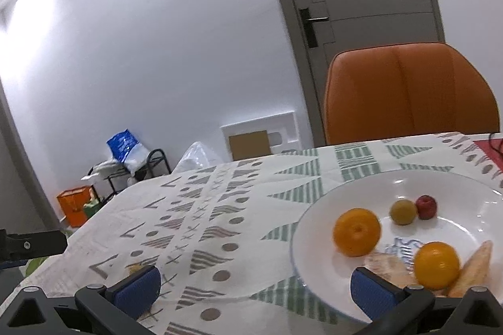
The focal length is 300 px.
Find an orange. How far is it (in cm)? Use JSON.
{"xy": [356, 232], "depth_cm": 24.4}
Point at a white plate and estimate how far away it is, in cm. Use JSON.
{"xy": [501, 213], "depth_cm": 19.9}
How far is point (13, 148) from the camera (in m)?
2.024
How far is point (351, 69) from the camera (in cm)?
66.2
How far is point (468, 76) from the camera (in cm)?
57.1
